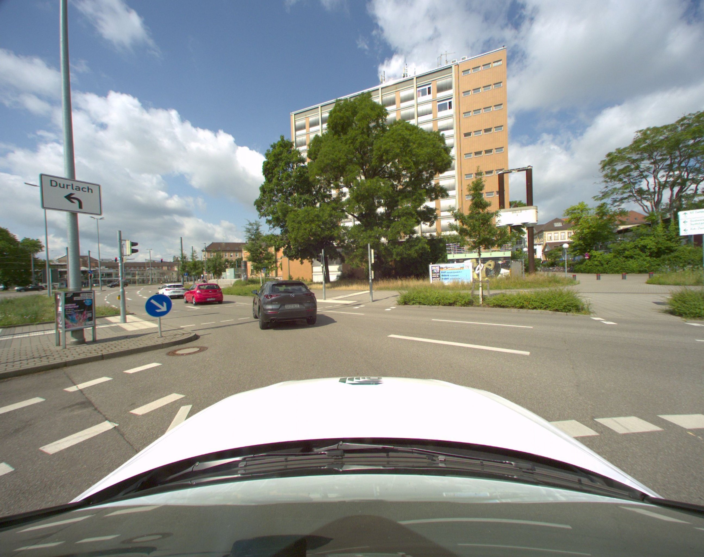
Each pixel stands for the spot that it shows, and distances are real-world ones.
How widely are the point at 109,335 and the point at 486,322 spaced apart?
11.0m

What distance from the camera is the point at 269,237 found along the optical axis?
30277 mm

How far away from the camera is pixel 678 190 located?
97.3 feet

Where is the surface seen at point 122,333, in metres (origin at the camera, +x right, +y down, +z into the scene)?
(-6.66, 1.58, 7.49)

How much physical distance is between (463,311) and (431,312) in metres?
1.43

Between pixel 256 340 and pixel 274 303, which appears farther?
pixel 274 303

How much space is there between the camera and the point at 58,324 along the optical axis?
10.5 metres

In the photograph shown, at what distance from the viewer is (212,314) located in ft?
40.5

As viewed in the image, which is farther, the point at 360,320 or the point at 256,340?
the point at 360,320

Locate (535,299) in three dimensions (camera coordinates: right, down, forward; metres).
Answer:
(7.08, 0.90, 10.46)

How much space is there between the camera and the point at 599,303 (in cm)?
1115

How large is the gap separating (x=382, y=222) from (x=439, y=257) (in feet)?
28.5

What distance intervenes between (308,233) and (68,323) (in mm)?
15930

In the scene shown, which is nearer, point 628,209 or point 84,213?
point 84,213

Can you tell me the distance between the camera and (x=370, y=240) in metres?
23.5

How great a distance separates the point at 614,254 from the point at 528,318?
37764mm

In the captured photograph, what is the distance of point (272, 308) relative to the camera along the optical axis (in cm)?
756

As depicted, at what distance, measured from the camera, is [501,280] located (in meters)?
18.9

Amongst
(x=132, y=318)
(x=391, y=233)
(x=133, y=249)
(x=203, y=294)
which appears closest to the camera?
(x=133, y=249)

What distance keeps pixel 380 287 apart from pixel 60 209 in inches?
773

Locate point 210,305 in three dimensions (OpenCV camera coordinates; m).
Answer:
(-9.63, 1.85, 17.32)

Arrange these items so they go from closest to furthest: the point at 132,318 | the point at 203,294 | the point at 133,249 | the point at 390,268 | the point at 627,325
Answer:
the point at 627,325, the point at 133,249, the point at 132,318, the point at 203,294, the point at 390,268

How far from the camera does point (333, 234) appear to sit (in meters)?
24.4
